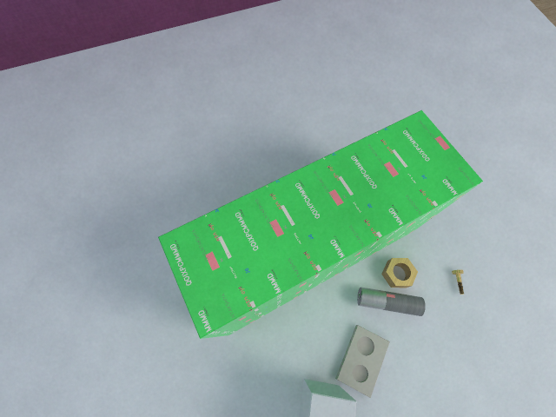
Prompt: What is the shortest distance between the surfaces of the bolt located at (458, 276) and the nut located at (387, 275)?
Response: 0.046 m

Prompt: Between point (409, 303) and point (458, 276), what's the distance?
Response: 0.076 m

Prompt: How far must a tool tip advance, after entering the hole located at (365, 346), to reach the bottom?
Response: 0.005 m

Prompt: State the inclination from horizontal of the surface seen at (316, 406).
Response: 0°

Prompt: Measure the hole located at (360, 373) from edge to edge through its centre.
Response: 0.017 m

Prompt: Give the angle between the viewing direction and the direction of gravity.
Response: 21°

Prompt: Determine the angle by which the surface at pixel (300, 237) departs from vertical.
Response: 90°

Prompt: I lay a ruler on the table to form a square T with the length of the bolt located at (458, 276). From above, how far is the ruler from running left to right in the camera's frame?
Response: 0°

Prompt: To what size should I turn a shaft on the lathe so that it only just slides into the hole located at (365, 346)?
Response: 0.019 m

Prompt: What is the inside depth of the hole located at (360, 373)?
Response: 0.004 m

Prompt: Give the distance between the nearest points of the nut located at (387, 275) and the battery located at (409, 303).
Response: 0.007 m

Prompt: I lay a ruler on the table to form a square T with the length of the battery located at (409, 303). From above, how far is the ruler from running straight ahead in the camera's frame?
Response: 9°

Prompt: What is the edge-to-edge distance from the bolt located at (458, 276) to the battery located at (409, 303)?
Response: 0.048 m

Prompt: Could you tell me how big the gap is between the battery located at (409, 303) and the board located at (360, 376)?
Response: 0.021 m

